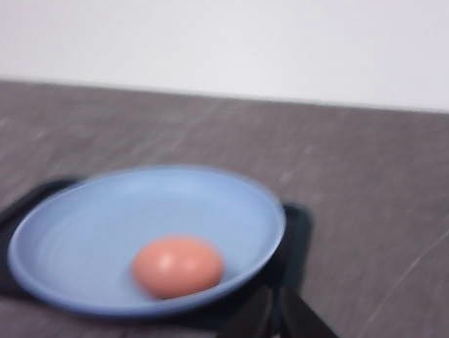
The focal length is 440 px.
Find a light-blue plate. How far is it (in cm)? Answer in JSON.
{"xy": [73, 250], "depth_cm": 34.6}
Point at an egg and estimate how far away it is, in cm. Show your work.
Position in the image: (174, 266)
Opposite edges: (133, 276), (220, 255)
Apparent size = √((220 − 133)² + (276 − 255)²) = 89 px
Actual size ≈ 5.7 cm
Distance from the camera = focal length × actual size / apparent size = 440 × 5.7 / 89 = 28.2 cm
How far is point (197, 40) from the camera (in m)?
0.721
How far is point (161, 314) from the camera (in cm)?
29.1
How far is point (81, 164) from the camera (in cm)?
50.1
